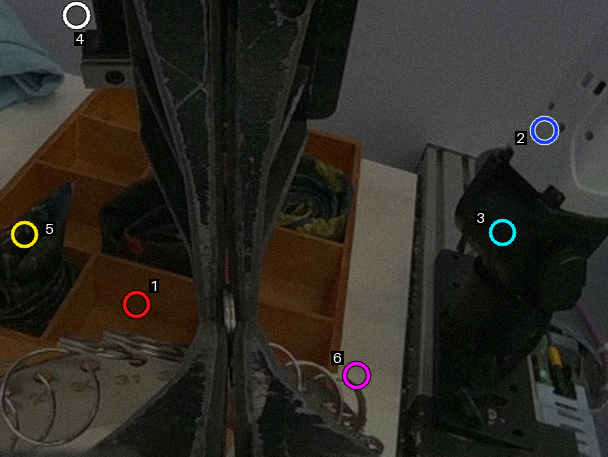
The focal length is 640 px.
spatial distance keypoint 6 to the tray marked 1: 16.3cm
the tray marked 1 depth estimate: 43.4cm
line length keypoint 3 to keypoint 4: 55.7cm
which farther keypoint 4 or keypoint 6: keypoint 4
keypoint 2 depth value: 40.5cm
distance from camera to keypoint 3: 42.3cm
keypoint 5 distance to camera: 37.3cm
